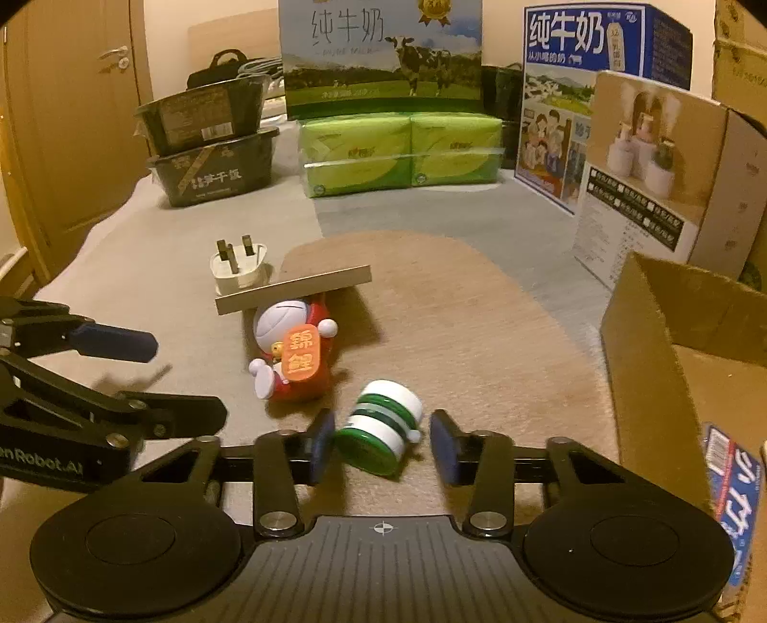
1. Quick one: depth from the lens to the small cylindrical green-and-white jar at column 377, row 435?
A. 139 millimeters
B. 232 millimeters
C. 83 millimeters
A
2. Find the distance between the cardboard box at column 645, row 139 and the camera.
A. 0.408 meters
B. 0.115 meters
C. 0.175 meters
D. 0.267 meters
C
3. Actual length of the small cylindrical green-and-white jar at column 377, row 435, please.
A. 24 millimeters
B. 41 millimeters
B
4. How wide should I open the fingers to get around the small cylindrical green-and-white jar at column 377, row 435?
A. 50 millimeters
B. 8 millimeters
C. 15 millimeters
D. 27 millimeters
D
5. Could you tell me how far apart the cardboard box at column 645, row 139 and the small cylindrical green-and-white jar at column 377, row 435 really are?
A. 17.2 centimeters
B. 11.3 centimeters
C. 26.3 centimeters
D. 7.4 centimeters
C
